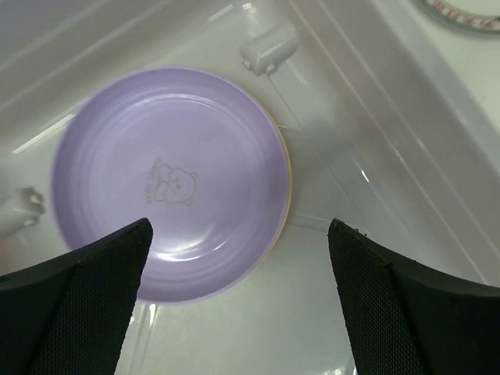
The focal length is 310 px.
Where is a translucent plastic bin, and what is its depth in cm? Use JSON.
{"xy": [389, 158], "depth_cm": 25.5}
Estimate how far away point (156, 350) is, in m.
0.28
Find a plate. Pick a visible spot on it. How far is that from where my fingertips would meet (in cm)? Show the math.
Where the fingertips would meet: pixel (237, 224), depth ≈ 14.9 cm
Plate: pixel (173, 148), depth ≈ 28.3 cm
Forward = object depth − fingertip depth = 28.3 − 14.9 = 13.4 cm
Right of the fingertips ≈ -6.5 cm
Down from the fingertips ≈ -5.6 cm
Straight-line distance = √(forward² + right² + down²) = √(13.4² + (-6.5)² + (-5.6)²) = 15.9 cm
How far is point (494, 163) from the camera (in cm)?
17.0
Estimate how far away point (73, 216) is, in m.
0.26
